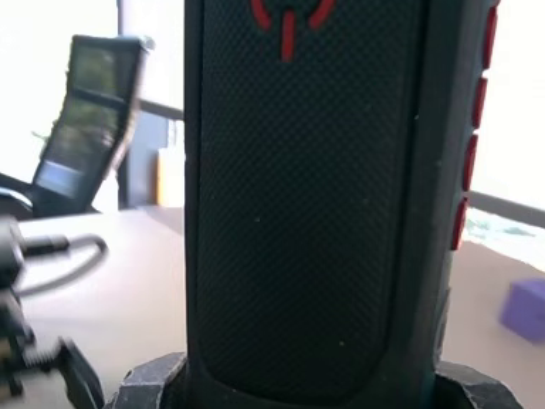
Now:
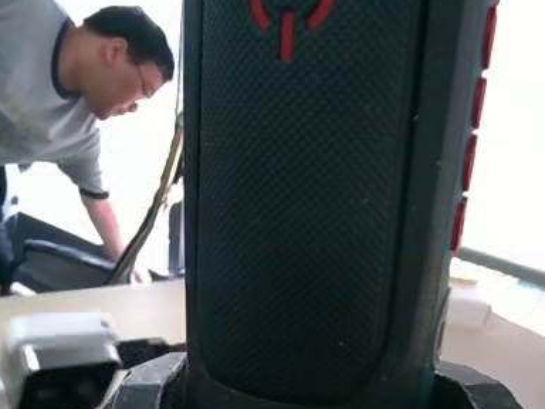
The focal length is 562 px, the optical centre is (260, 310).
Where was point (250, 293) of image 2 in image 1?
on the gripper
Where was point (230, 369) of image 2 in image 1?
on the gripper
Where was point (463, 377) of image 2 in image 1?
on the gripper
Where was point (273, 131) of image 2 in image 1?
on the gripper
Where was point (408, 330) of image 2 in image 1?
on the gripper
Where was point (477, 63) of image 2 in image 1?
on the gripper
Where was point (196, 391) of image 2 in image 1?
on the gripper
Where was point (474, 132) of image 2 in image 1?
on the gripper
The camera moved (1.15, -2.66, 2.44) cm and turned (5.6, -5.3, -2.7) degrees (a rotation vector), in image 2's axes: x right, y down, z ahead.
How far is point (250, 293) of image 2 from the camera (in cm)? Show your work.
Match in image 1: it moves with the camera, so can't triangulate
Depth ≈ 6.6 cm
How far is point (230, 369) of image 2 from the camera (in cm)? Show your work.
Match in image 1: it moves with the camera, so can't triangulate
Depth ≈ 7.0 cm
